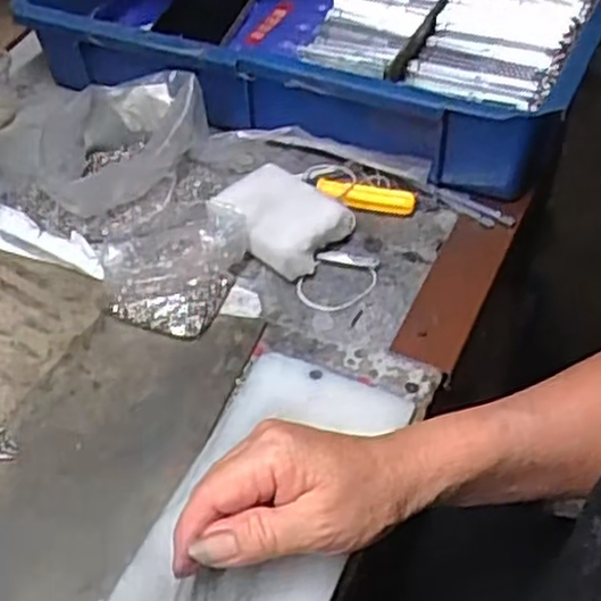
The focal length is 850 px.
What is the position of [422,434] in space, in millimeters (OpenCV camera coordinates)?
(57, 63, 399)

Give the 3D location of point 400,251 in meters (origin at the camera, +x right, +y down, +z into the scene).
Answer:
(0.064, -0.031, 0.549)

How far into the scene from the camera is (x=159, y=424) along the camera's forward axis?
18.55 inches

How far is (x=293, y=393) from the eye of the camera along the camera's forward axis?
470mm

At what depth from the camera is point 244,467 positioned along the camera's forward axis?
14.25 inches

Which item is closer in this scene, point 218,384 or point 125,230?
point 218,384

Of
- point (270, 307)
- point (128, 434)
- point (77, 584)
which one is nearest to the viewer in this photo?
point (77, 584)

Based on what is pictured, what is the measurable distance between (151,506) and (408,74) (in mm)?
327

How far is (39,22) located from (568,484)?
50.2 cm

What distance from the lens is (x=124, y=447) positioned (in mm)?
464

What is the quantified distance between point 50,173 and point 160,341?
0.142m

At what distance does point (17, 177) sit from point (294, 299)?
23.5cm

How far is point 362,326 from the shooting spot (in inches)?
20.12

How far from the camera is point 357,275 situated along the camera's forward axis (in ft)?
1.764

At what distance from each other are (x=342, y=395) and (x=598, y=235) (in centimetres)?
104.6

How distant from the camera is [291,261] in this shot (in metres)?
0.530

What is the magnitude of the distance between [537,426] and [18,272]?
0.341m

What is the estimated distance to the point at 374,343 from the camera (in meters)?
0.502

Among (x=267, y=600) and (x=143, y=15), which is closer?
(x=267, y=600)

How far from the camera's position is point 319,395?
470 millimetres

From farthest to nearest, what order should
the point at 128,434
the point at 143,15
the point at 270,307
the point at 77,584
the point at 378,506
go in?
1. the point at 143,15
2. the point at 270,307
3. the point at 128,434
4. the point at 77,584
5. the point at 378,506

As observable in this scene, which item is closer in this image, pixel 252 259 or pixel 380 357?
pixel 380 357

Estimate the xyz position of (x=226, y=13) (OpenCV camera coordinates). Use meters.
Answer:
(-0.069, -0.267, 0.786)
